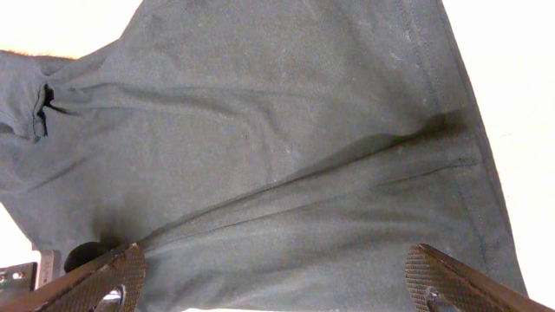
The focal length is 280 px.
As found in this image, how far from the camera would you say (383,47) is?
0.630ft

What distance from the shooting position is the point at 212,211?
0.958 feet

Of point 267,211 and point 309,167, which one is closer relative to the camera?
point 309,167

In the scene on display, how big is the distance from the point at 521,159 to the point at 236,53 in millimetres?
217

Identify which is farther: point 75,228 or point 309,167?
point 75,228

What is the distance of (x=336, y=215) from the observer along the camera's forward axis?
0.238 metres

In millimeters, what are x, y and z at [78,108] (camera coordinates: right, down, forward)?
(-236, -55, 334)

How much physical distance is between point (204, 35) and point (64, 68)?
201 mm

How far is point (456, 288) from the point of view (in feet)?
0.231

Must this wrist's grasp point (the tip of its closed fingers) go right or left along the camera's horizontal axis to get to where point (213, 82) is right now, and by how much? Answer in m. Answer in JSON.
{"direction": "left", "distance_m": 0.055}

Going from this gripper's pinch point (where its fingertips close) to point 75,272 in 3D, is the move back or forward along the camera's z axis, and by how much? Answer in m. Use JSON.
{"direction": "back", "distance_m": 0.025}

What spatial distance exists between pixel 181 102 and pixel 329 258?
20.1cm

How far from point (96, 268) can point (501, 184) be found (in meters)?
0.227

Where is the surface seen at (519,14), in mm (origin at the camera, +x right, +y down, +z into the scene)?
(141, -81, 161)

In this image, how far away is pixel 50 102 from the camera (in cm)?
35.1

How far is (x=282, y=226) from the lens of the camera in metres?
0.262

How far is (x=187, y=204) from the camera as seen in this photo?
0.994 ft

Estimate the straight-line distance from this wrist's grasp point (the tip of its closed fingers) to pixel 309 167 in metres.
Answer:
0.147

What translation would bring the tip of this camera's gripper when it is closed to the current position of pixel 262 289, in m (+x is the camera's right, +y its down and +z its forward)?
(-0.013, 0.104, 0.196)

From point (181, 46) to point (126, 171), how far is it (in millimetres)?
165

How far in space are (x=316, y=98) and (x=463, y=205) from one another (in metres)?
0.131

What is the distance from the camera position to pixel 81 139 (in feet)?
1.137

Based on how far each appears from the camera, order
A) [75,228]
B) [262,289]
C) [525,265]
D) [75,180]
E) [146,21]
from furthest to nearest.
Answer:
[75,228], [75,180], [262,289], [146,21], [525,265]

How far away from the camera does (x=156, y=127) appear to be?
29.3cm

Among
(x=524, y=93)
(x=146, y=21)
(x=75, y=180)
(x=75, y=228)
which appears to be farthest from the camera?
(x=75, y=228)

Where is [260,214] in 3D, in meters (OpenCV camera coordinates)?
(-0.014, 0.057, 0.269)

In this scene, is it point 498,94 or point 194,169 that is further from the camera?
point 194,169
